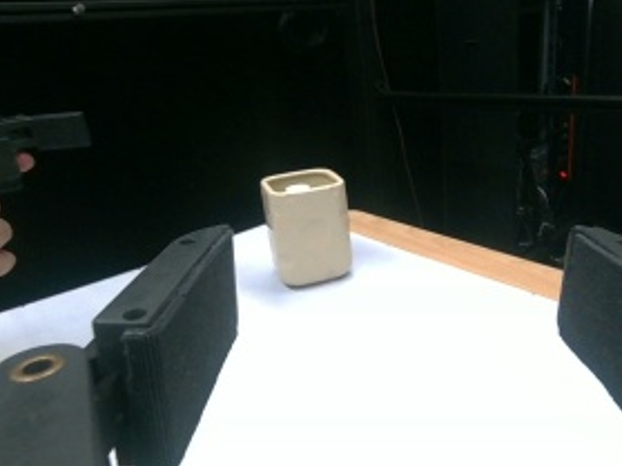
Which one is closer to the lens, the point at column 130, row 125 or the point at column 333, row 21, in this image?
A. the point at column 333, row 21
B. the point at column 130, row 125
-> B
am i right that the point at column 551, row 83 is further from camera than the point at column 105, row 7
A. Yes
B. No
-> A
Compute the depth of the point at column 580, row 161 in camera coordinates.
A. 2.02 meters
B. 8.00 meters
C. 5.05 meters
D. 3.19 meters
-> A
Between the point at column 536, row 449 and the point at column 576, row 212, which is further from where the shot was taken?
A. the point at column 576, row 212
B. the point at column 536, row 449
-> A
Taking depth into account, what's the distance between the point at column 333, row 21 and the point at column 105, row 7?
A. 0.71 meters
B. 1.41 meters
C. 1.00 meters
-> A
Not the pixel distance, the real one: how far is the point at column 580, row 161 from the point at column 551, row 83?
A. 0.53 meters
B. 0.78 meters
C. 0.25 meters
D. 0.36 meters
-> D
